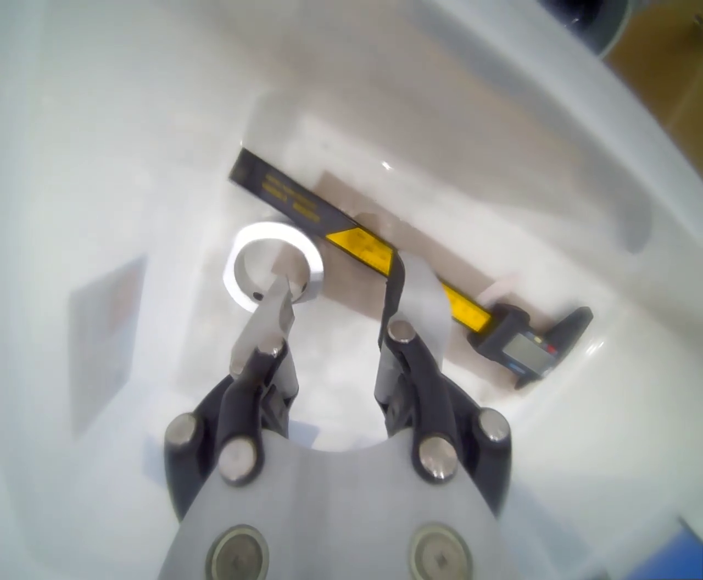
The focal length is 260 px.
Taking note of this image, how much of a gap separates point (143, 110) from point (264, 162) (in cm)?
5.8

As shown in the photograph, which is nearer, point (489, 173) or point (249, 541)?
point (249, 541)

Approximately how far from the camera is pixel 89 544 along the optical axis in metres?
0.243

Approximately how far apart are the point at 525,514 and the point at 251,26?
37.3 centimetres

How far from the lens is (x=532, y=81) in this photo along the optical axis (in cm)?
12.0

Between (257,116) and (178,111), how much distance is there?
0.035 metres

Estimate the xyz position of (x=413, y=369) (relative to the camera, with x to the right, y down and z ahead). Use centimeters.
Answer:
(2.0, 2.7, 7.8)

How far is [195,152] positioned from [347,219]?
0.249 feet

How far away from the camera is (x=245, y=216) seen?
0.131m

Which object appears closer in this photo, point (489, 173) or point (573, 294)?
point (489, 173)

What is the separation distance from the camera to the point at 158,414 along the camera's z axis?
0.571 feet

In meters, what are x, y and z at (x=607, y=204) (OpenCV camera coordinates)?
(0.156, -0.045, 0.149)

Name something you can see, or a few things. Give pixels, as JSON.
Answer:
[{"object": "metal ring", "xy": [274, 231]}]

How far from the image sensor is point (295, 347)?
16.4 centimetres

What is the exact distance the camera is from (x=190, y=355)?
0.158 m

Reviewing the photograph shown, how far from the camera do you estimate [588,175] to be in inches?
5.59

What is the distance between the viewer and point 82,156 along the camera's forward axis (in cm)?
11.4

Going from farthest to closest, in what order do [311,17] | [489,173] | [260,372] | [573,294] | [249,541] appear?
1. [573,294]
2. [489,173]
3. [311,17]
4. [260,372]
5. [249,541]
